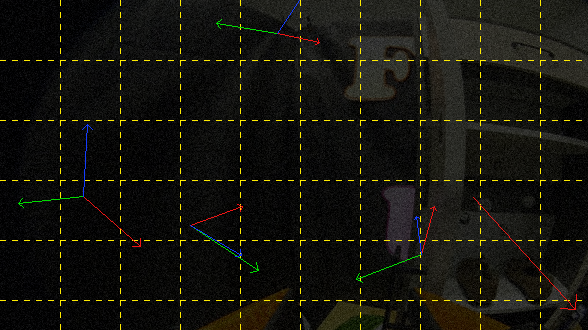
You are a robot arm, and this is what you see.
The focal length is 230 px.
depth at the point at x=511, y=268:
320 mm.
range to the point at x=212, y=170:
524 mm.
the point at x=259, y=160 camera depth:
649 mm.
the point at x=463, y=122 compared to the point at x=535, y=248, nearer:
The point at x=463, y=122.
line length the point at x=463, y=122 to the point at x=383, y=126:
559 mm.
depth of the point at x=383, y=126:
650 mm.
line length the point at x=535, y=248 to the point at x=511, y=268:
199 mm.
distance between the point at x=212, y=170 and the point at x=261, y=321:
475 mm.
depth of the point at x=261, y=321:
90 mm.
